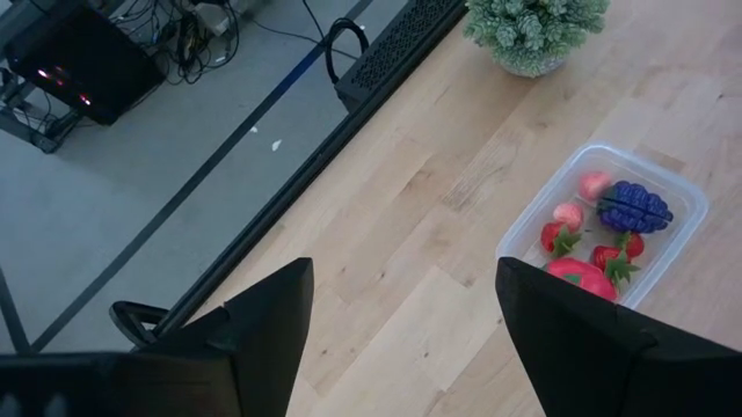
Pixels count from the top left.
Robot, is the pink fruit located at (596,181) under 7 inches from your finger tips? Return JSON. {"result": false}
Estimate the straight-line distance from the gripper tips to the strawberry located at (558,239). Measure in inches. No need to be exact. Return JSON. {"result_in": 12}
